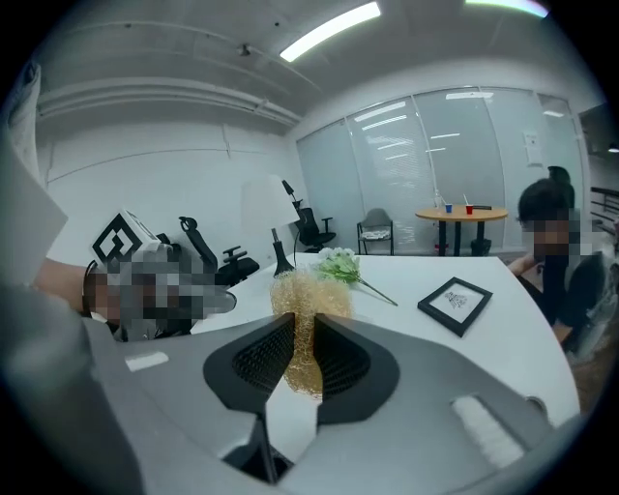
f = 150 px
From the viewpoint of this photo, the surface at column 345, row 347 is 7 centimeters away.
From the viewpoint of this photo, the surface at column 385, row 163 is 183 centimeters away.
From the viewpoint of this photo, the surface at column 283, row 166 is 262 centimeters away.
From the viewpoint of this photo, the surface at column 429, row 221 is 169 centimeters away.
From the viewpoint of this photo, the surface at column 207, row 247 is 144 centimeters away.
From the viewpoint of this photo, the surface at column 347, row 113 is 184 centimeters away.
